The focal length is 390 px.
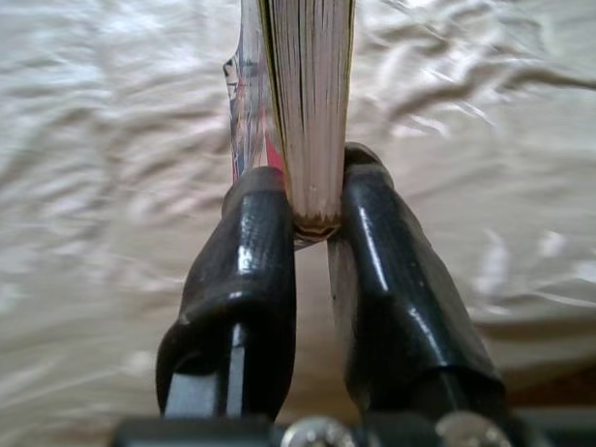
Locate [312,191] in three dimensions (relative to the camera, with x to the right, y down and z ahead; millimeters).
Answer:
(3, -6, 72)

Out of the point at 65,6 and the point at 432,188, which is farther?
the point at 65,6

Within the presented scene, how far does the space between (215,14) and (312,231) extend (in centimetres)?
54.3

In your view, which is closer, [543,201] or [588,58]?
[543,201]

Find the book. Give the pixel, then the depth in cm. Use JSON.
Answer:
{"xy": [305, 96], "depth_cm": 6.6}

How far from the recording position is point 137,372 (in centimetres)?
30.8

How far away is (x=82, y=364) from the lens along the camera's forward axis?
310 millimetres

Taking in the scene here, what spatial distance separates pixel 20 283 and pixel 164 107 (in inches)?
9.05

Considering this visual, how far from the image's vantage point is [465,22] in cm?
51.0

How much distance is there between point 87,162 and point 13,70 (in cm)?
18.8

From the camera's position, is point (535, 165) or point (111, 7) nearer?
point (535, 165)

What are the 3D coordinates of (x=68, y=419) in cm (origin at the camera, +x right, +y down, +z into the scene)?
(-17.5, 14.9, 29.4)

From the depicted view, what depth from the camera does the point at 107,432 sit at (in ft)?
0.959

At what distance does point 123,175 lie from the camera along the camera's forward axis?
395 millimetres

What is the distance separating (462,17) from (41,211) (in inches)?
22.01

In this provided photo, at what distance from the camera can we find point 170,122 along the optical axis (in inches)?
16.86

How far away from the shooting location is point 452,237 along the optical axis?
363 mm

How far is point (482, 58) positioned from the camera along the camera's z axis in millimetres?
474
